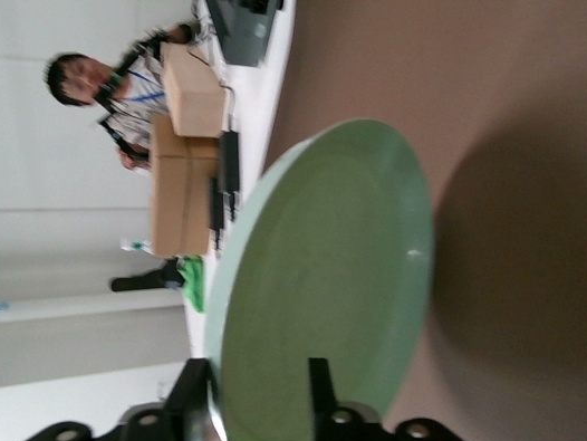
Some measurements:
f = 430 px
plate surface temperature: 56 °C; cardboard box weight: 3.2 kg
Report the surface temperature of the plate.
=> The plate's surface temperature is 56 °C.
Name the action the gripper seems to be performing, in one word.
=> Grasping
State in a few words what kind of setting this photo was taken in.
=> An indoor room with pale walls
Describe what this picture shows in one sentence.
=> In a sideways view, a black gripper is at the edge of a green plate, with cardboard boxes, electronics and a person with dark hair in the background.
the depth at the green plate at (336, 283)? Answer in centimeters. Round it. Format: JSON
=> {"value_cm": 22}
